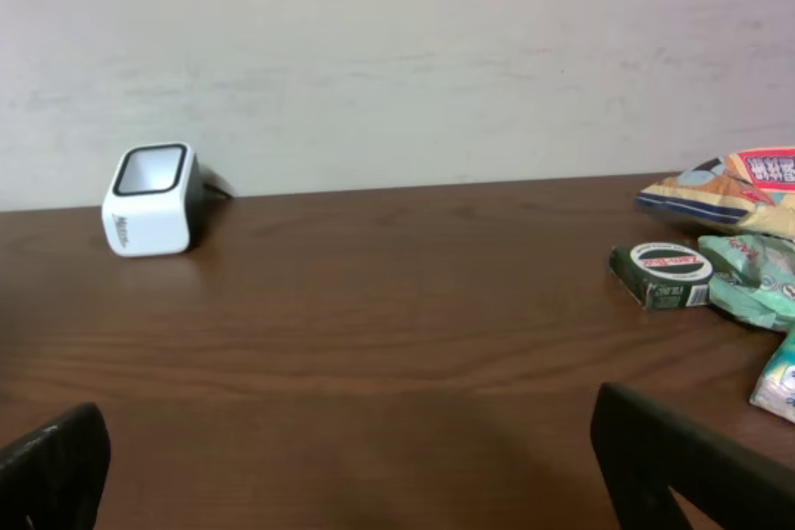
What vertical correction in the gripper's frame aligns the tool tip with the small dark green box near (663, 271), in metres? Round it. down 0.09m
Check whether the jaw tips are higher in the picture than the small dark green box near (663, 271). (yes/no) no
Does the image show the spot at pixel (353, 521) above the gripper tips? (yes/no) no
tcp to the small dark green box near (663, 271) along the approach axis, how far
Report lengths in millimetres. 267mm
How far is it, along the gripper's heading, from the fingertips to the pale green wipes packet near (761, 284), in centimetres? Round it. 23cm
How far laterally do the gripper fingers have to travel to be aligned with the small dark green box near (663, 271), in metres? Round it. right 0.25m
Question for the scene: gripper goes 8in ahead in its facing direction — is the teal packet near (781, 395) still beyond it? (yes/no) no
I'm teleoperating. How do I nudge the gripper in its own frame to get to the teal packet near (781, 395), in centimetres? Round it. right 26cm / down 11cm / forward 15cm
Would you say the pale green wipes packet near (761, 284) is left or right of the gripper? right
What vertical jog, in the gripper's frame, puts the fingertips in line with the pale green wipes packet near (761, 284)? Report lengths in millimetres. down 83mm
